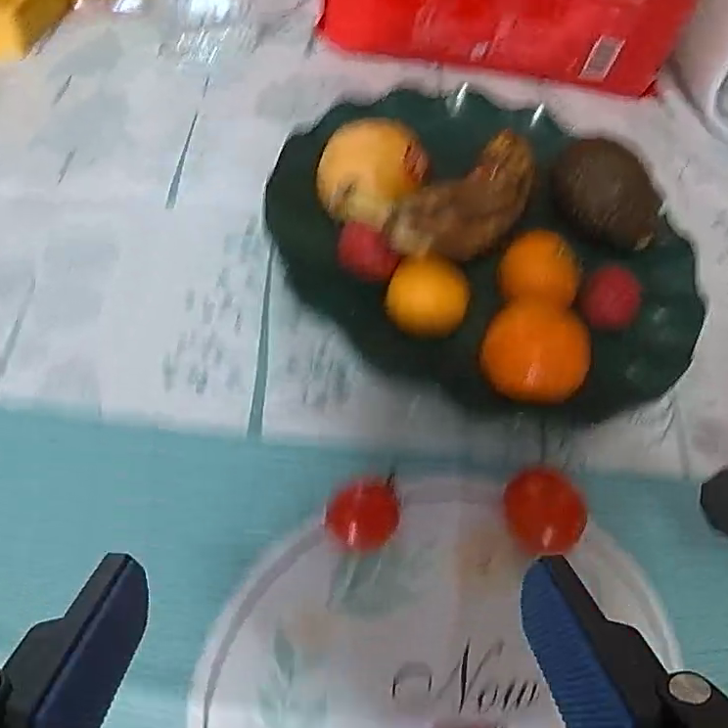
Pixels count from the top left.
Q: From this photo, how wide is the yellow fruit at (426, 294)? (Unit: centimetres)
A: Around 3.7 centimetres
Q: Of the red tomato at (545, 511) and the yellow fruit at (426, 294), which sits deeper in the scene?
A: The yellow fruit
